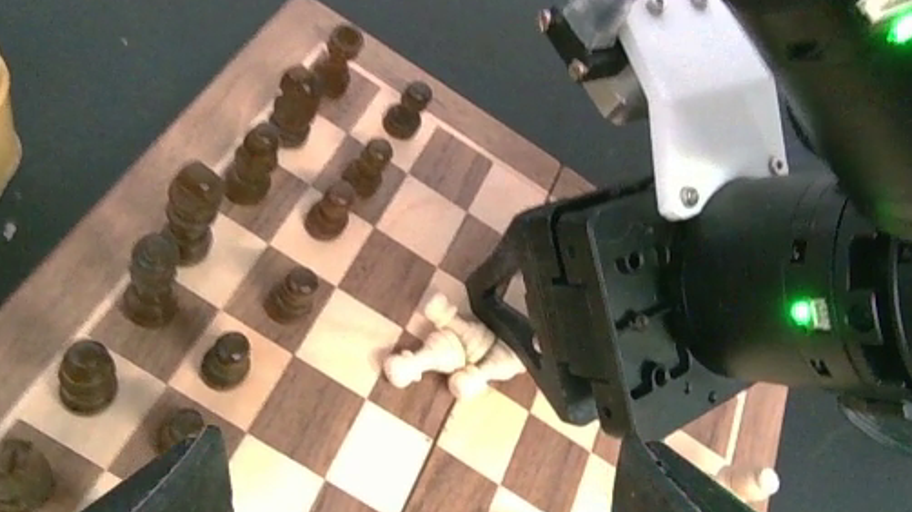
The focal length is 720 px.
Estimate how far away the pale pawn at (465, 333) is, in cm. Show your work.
Actual span ≈ 2.9 cm
Endpoints: (430, 298), (485, 353)
Span in the image = √((485 − 430)² + (353 − 298)²) = 78 px
Distance = focal length × actual span / span in the image = 720 × 2.9 / 78 = 26.8 cm
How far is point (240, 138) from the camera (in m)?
0.275
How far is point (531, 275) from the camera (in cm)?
20.9
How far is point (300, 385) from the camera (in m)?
0.244
